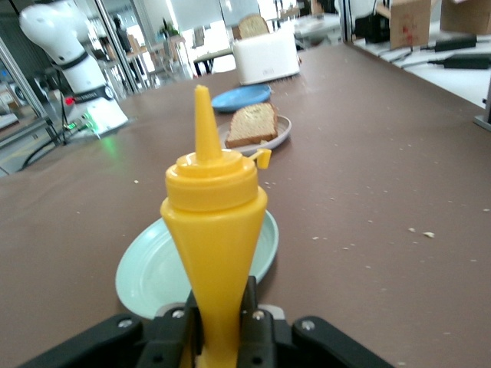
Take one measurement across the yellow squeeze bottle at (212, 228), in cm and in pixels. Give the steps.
Actual span ≈ 3.6 cm
Endpoints: (163, 219), (257, 237)
Apparent span = √((257 − 163)² + (237 − 219)²) = 96 px
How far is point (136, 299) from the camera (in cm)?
32.3
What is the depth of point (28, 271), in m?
0.44
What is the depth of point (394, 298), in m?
0.27
